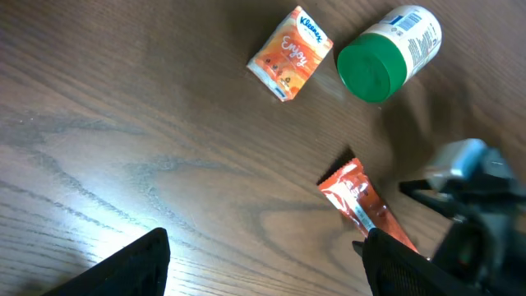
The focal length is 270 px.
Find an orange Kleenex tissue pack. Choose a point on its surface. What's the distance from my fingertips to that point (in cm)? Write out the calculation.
Where the fingertips would meet: pixel (262, 243), depth ≈ 9.5 cm
Orange Kleenex tissue pack: pixel (285, 62), depth ≈ 24.1 cm
Ahead = object depth - fingertip depth = 24.1 - 9.5 = 14.6 cm
Right of the fingertips ≈ 2.0 cm
Down from the fingertips ≈ -11.2 cm
Total distance = √(ahead² + right² + down²) = √(14.6² + 2.0² + (-11.2)²) = 18.5 cm
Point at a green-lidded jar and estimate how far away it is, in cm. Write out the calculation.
Pixel: (395, 48)
Edges: (369, 28), (411, 75)
Span in the image = √((411 - 369)² + (75 - 28)²) = 63 px
Physical span ≈ 6.0 cm
Distance from the camera = focal length · physical span / span in the image = 270 · 6.0 / 63 = 25.7 cm
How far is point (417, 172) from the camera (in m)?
0.343
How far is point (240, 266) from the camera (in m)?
0.269
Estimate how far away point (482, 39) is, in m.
0.374
